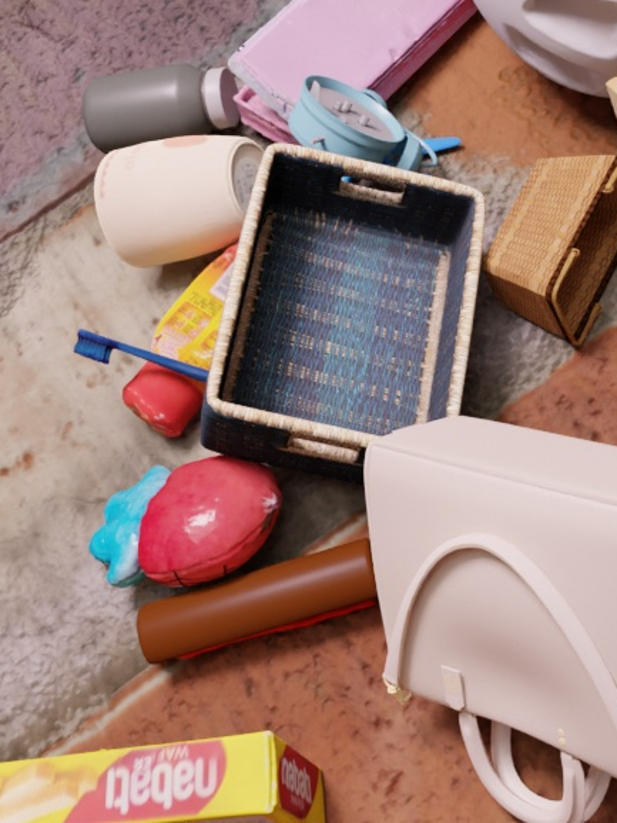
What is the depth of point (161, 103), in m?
0.941
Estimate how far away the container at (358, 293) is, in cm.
79.4
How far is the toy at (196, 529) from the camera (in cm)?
79.0
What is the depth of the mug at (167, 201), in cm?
90.1
